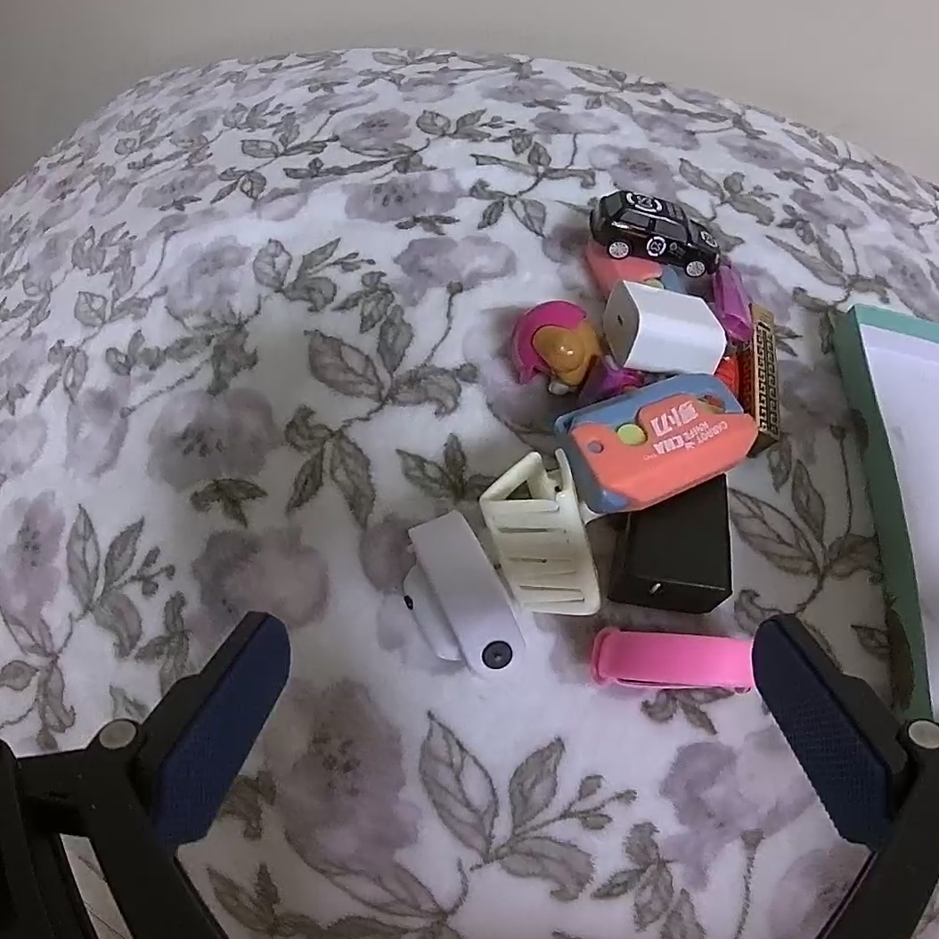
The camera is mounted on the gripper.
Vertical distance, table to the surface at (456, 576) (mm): 42
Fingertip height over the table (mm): 74
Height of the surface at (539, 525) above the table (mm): 41
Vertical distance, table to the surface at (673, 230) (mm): 38
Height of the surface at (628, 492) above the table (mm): 44
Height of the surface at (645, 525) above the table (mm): 27
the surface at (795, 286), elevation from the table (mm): 0
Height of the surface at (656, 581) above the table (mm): 26
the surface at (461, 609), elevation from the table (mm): 41
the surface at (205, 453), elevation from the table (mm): 0
